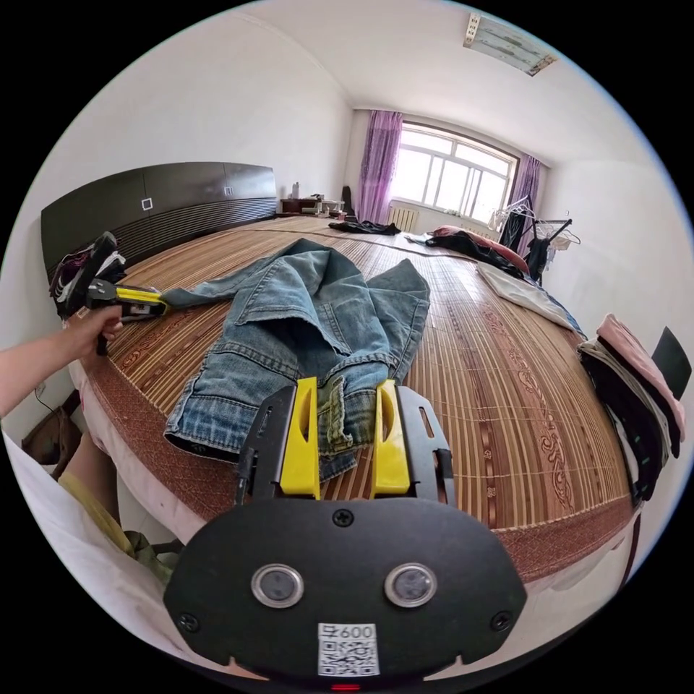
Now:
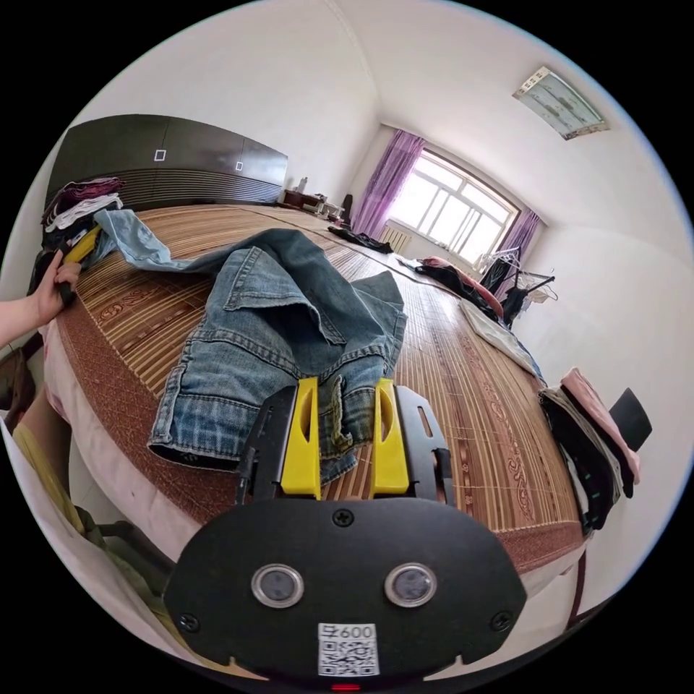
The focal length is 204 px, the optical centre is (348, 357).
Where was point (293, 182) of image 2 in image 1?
[285, 190]
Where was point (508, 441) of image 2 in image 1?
[541, 415]
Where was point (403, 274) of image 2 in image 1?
[414, 251]
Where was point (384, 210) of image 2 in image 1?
[385, 192]
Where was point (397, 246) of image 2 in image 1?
[407, 224]
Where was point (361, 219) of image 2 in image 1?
[364, 207]
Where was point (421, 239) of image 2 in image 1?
[429, 211]
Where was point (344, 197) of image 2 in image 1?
[341, 190]
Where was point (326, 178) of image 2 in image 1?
[317, 178]
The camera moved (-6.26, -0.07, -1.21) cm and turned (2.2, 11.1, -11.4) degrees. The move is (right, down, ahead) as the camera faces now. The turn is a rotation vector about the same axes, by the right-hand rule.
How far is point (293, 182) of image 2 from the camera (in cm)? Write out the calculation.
In image 1: (285, 190)
Lens distortion: too large to triangulate
Depth by eye ~ 222.9 cm
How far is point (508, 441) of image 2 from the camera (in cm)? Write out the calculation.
In image 1: (541, 415)
Lens distortion: too large to triangulate
Depth by eye ~ 30.4 cm
